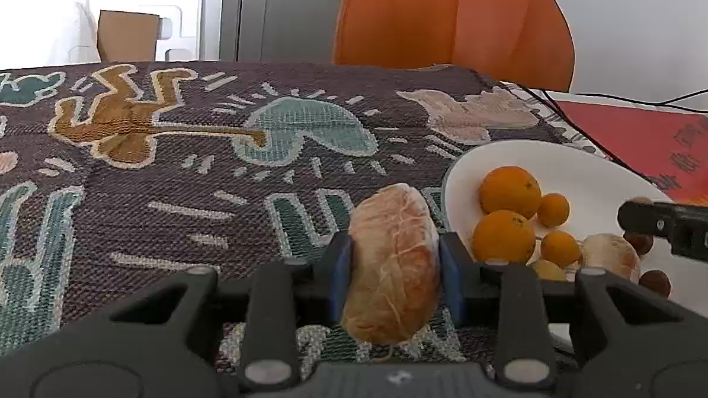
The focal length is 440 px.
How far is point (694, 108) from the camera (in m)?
0.793
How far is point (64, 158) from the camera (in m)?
0.252
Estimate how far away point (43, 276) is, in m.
0.169
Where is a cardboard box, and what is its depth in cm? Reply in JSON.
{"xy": [125, 35], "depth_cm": 134.9}
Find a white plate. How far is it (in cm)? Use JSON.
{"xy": [596, 185], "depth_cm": 33.0}
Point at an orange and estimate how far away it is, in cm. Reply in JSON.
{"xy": [510, 187], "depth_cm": 28.1}
